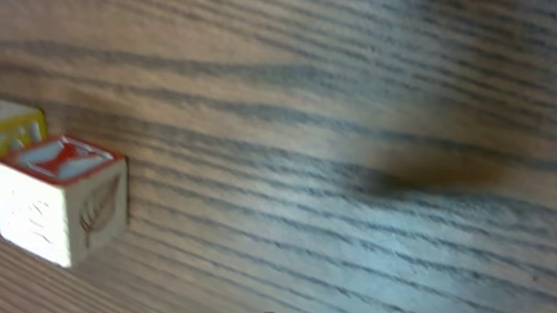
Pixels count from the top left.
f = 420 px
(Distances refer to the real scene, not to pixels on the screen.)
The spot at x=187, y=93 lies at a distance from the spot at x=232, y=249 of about 5.4cm.
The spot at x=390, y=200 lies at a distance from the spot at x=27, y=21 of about 13.3cm.
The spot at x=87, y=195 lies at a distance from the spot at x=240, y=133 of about 5.4cm.
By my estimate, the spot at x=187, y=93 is 12.9cm from the camera.
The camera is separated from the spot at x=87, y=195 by 13.3cm.
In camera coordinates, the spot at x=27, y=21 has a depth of 14.4cm.
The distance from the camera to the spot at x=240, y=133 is 12.7cm.
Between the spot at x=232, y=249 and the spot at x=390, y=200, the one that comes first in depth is the spot at x=390, y=200.
